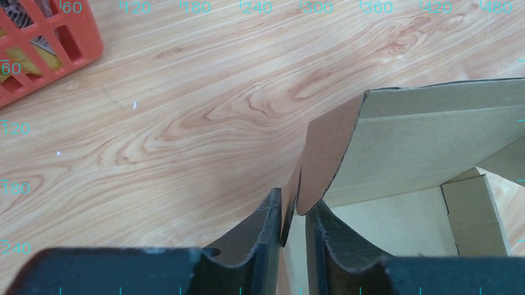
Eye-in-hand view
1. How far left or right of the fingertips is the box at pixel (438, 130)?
Right 7.5 centimetres.
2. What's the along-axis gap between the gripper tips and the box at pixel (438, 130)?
2.8 centimetres.
